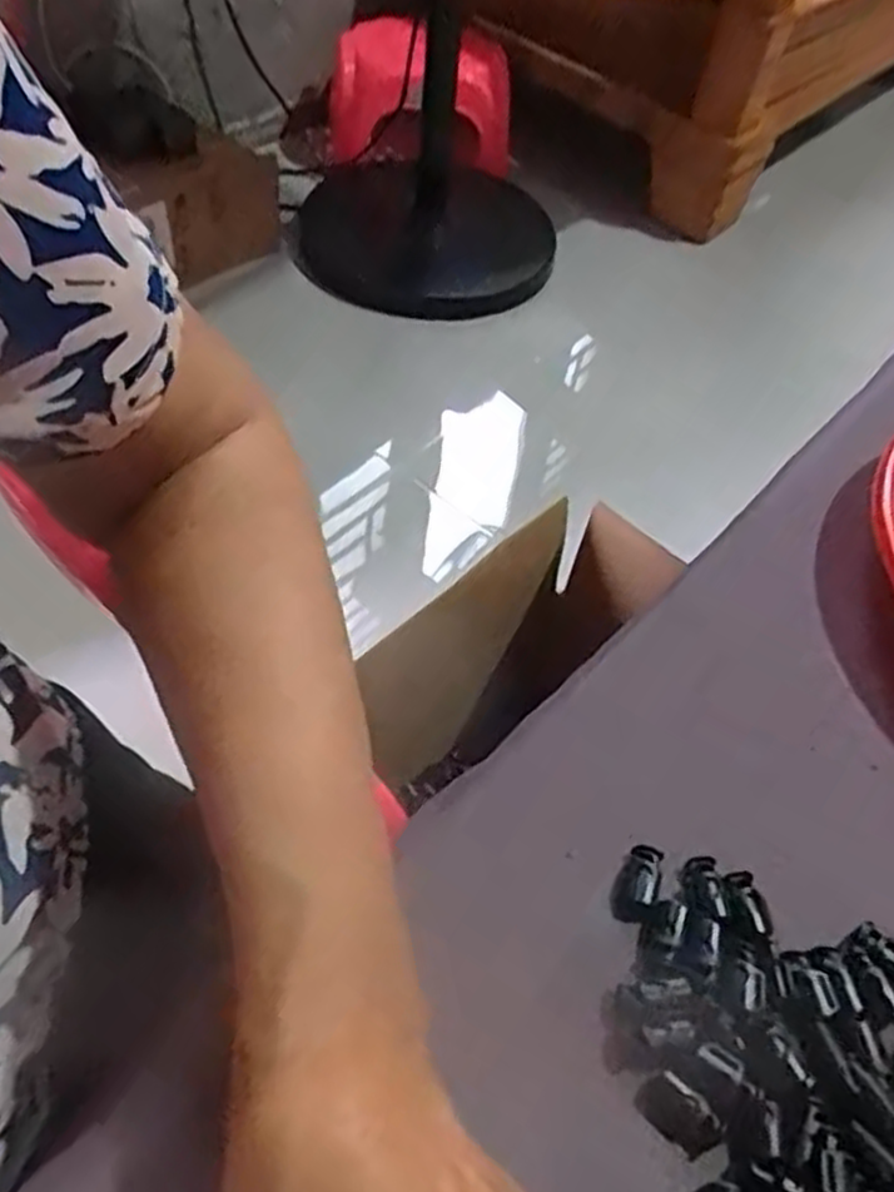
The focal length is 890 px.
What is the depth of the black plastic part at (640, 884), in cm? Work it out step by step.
Opposite edges: (648, 845), (627, 924)
Real span ≈ 2.6 cm
Apparent span = sqrt((648 - 627)^2 + (924 - 845)^2) = 82 px
Distance = focal length * real span / apparent span = 890 * 2.6 / 82 = 28.2 cm
